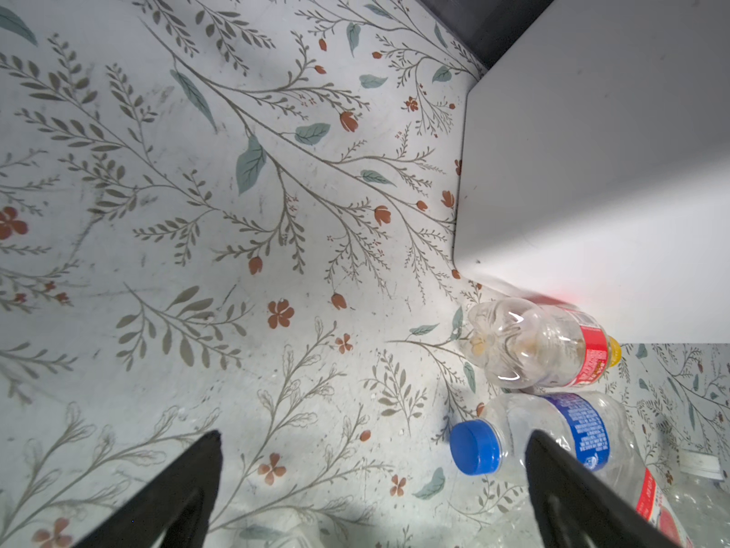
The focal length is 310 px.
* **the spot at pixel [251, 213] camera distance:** 7.6 inches
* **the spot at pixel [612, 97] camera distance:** 6.6 inches
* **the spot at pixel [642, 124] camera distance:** 5.9 inches
